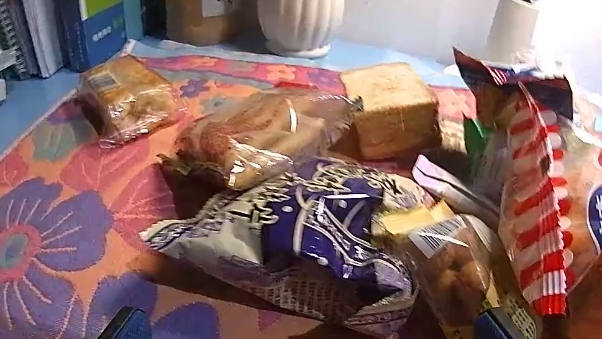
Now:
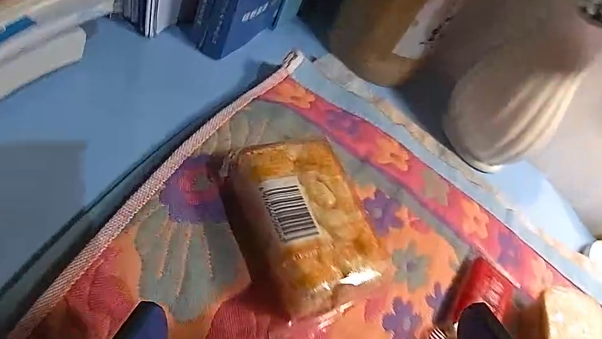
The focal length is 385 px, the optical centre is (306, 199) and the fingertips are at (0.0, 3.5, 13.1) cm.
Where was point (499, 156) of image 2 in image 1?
[315, 41]
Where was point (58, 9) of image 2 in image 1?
out of view
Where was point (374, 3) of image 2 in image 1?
out of view
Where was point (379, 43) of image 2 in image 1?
[192, 15]
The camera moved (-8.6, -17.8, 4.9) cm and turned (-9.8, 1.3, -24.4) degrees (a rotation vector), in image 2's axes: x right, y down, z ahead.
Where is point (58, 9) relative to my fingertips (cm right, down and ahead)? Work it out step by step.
Same point in image 1: out of view, so can't triangulate
Estimated depth ~ 16.8 cm
Right of the camera ~ -14.4 cm
Down from the camera ~ -11.0 cm
From the fingertips = (right, down, depth) - fingertips = (-14.4, -11.0, 16.8) - (0.0, 3.5, 13.1) = (-14.4, -14.5, 3.7) cm
Is that point where the fingertips would close? no
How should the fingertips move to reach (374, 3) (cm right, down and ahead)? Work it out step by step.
Same point in image 1: out of view, so can't triangulate
Estimated depth ~ 27.2 cm
Right of the camera ~ 5.3 cm
Down from the camera ~ -15.5 cm
From the fingertips = (right, down, depth) - fingertips = (5.3, -15.5, 27.2) - (0.0, 3.5, 13.1) = (5.3, -19.0, 14.1) cm
Is that point where the fingertips would close? no
